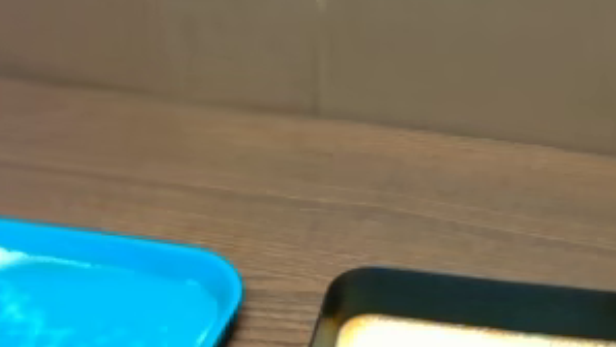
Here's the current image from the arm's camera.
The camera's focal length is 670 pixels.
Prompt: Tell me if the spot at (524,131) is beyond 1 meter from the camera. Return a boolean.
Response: false

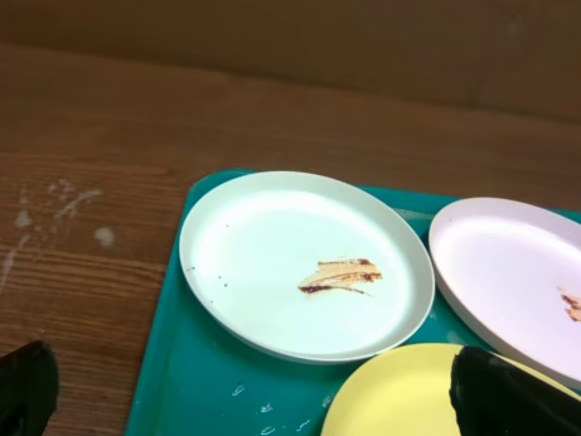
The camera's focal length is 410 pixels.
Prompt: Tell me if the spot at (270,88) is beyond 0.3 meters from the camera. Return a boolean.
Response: true

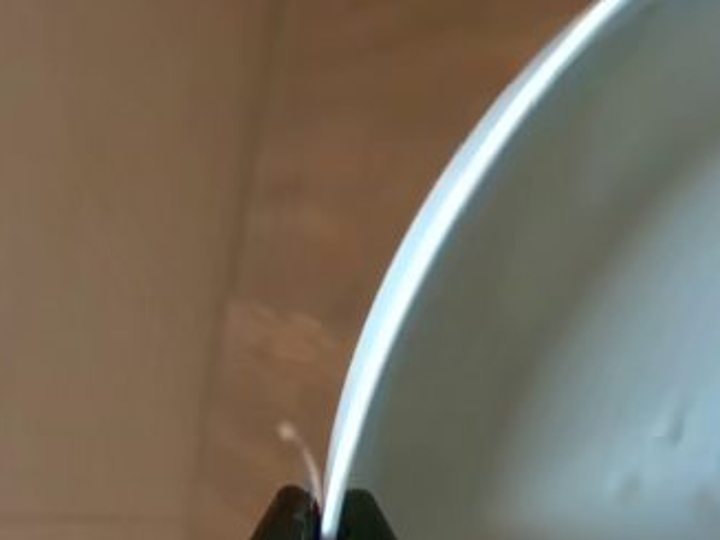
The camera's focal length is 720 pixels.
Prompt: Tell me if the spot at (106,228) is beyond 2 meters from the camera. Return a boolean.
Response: false

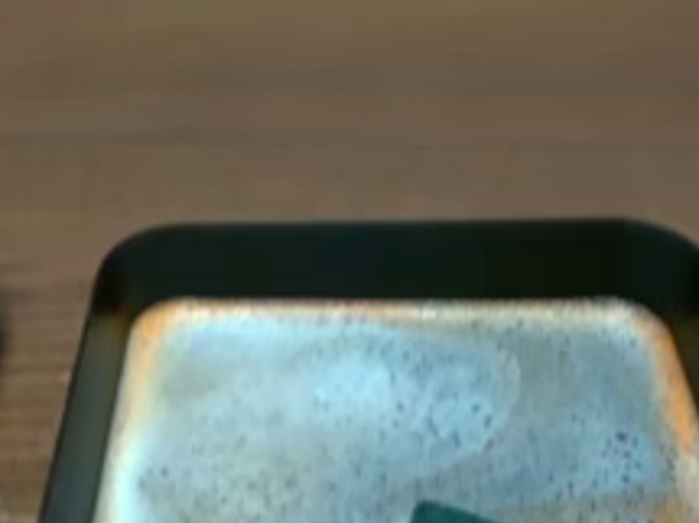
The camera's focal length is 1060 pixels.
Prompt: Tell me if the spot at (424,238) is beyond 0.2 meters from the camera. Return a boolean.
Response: true

